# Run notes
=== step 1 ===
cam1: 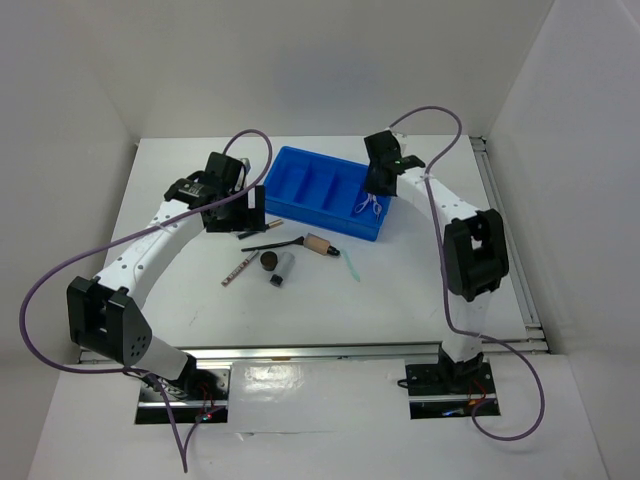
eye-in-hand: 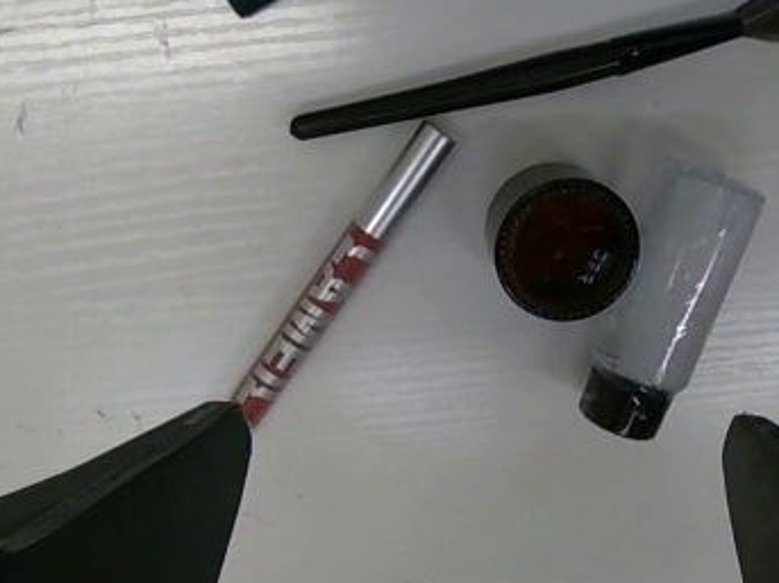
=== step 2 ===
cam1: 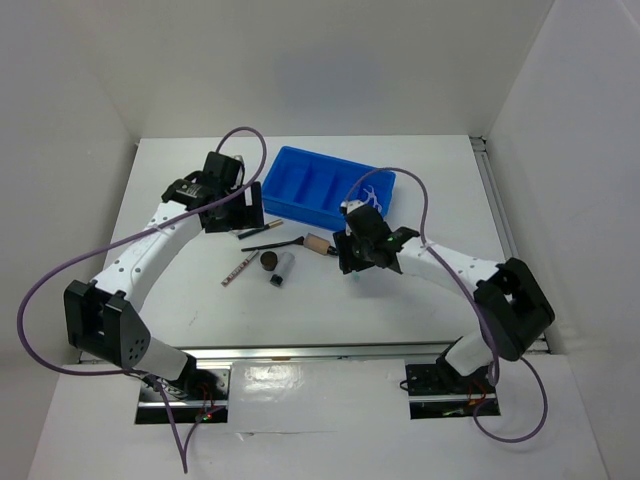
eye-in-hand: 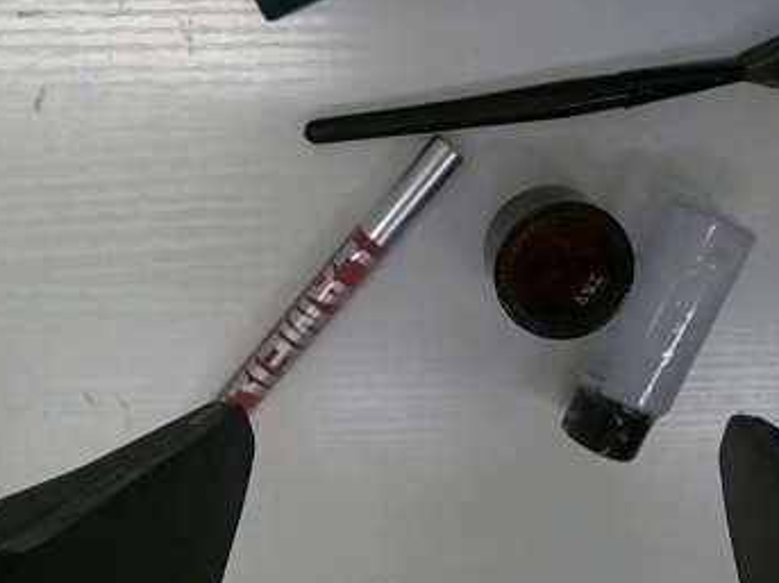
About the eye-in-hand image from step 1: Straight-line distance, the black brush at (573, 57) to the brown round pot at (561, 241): 2.3 inches.
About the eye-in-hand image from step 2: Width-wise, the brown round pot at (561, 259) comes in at 2.0 inches.
